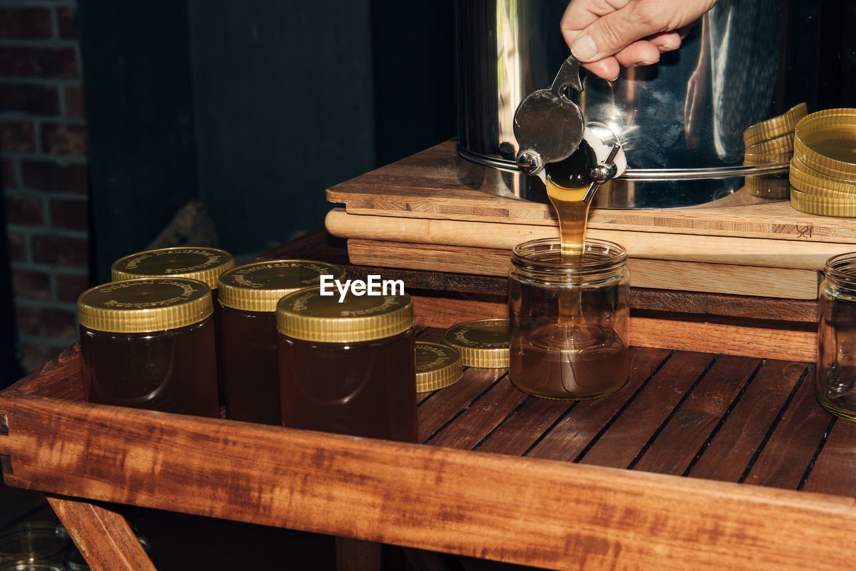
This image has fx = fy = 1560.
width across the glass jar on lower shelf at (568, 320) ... 8.0cm
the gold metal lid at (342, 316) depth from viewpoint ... 93.8cm
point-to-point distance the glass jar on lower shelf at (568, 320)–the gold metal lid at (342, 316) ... 19.9cm
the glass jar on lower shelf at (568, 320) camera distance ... 107.0cm
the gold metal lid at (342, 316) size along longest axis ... 8.2cm
